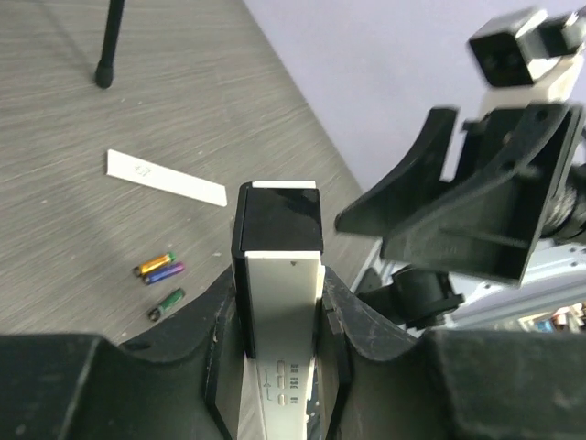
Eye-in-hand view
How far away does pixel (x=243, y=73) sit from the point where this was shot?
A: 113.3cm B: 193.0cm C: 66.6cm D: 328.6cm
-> C: 66.6cm
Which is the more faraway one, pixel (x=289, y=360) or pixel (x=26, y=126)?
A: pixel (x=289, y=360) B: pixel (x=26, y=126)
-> B: pixel (x=26, y=126)
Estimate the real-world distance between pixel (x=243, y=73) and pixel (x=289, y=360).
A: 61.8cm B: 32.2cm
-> A: 61.8cm
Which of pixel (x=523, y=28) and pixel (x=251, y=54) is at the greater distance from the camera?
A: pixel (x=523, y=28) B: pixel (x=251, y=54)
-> B: pixel (x=251, y=54)
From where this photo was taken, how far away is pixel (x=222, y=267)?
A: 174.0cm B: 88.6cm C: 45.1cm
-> C: 45.1cm
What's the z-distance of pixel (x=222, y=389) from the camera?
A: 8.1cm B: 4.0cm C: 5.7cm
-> A: 8.1cm
